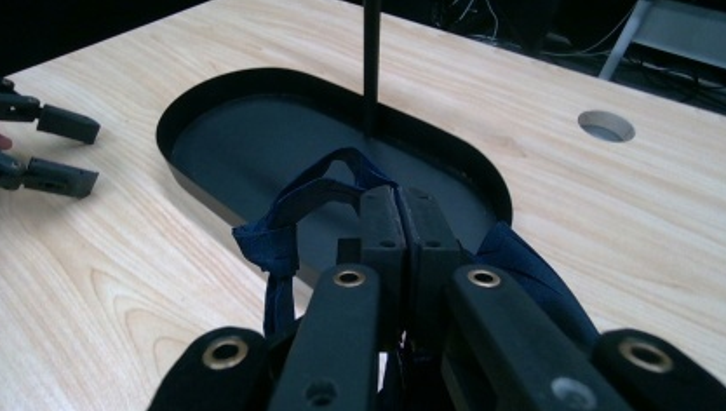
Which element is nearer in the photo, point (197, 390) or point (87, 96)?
point (197, 390)

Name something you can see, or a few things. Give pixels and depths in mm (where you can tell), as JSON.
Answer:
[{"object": "tray", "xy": [187, 115], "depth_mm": 345}, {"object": "blue fabric", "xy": [286, 213]}]

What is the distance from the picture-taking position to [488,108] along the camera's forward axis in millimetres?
370

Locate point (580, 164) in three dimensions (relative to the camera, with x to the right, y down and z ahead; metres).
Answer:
(0.183, -0.034, 0.316)

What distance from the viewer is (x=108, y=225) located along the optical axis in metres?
0.275

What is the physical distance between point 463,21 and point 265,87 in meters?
1.603

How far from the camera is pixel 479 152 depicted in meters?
0.277

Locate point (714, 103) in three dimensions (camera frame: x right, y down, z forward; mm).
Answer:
(1370, -397, 1466)

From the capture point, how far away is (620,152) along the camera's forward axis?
327 mm

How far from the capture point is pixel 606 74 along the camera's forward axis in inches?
54.44

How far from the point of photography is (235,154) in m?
0.324

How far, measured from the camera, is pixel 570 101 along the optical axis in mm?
378

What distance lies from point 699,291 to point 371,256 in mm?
266

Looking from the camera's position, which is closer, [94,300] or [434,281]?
[434,281]

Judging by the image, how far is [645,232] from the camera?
269 mm

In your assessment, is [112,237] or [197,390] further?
[112,237]

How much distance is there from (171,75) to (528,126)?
0.378 meters

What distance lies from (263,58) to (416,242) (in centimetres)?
42.3
